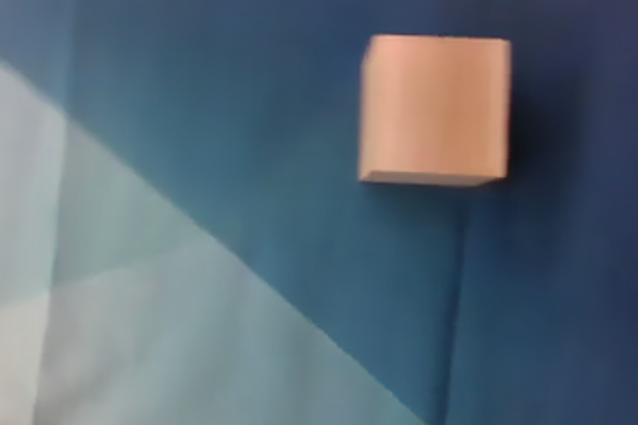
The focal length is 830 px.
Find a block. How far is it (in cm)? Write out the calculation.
Position in the image: (435, 80)
Endpoints: (361, 108), (507, 113)
Span in the image = √((507 − 361)² + (113 − 108)²) = 146 px
Physical span ≈ 6.7 cm
Distance from the camera = focal length × physical span ÷ span in the image = 830 × 6.7 ÷ 146 = 38.1 cm
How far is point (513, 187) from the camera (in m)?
0.431
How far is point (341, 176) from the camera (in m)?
0.431
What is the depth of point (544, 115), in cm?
43.2
